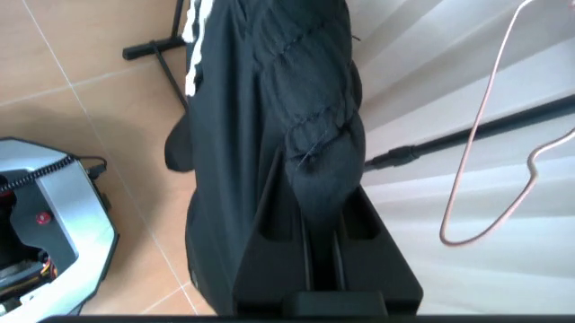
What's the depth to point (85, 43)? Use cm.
108.8 cm.
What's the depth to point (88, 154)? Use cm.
101.5 cm.
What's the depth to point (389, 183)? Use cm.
118.9 cm.
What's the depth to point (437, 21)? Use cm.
72.7 cm.
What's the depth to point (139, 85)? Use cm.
114.6 cm.
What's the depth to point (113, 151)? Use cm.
105.3 cm.
